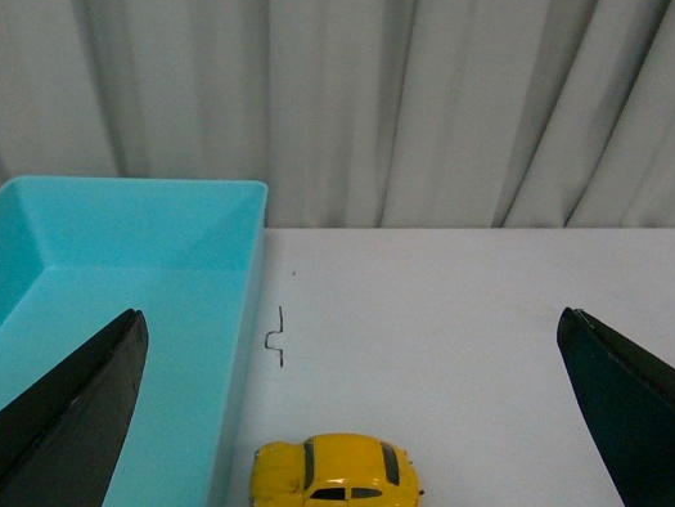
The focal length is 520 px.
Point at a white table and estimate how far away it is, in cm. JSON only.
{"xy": [467, 301], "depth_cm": 49.0}
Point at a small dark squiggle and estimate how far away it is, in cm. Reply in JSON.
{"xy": [278, 337], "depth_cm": 44.5}
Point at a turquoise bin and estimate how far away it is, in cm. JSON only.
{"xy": [82, 263], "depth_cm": 52.0}
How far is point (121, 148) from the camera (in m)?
0.519
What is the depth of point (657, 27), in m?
0.467
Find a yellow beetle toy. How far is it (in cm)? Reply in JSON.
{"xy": [336, 471], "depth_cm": 29.7}
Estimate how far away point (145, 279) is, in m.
0.504
